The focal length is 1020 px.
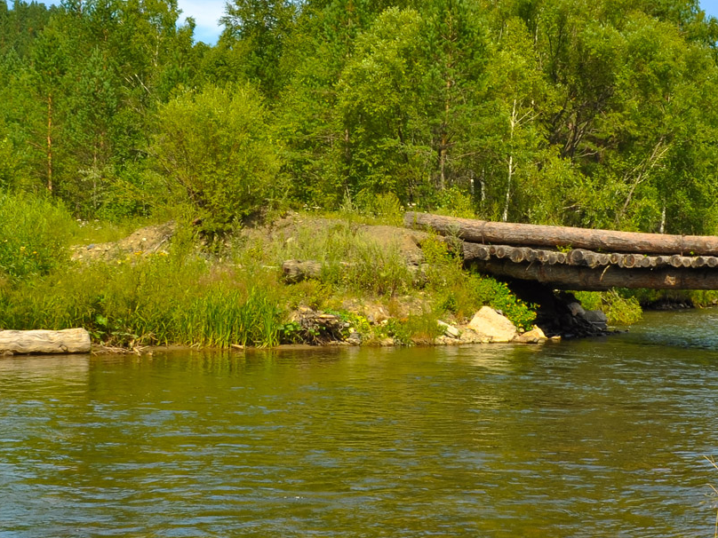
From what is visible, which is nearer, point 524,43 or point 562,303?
point 562,303

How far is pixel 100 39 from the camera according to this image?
59.5 metres

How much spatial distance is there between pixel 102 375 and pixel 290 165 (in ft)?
77.0

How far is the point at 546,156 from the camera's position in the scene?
44.4 metres

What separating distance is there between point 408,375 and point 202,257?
9.40m

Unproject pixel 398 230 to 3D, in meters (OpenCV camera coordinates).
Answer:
(1.19, -1.13, 29.54)

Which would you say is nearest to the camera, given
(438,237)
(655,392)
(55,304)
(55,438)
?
(55,438)

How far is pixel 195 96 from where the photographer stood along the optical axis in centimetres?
3412

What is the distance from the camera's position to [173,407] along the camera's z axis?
15913 millimetres

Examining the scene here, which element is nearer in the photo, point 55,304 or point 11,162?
point 55,304

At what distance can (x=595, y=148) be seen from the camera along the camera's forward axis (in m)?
47.6

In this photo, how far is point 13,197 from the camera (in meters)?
27.2

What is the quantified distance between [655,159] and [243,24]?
2667cm

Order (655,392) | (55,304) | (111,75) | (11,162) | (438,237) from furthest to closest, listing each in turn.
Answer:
(111,75) > (11,162) > (438,237) > (55,304) > (655,392)

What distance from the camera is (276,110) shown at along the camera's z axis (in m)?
45.8

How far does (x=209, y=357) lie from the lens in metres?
23.4

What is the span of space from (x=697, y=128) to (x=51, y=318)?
33.8 meters

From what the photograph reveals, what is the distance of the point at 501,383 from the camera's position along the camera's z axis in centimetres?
1894

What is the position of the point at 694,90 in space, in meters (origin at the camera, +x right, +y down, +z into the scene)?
(16.17, -8.67, 47.33)

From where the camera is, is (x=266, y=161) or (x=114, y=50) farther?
(x=114, y=50)

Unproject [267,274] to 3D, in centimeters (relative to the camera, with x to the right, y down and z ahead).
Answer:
(-229, 14, 2692)

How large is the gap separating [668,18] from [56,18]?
149ft

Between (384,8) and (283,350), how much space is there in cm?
3377
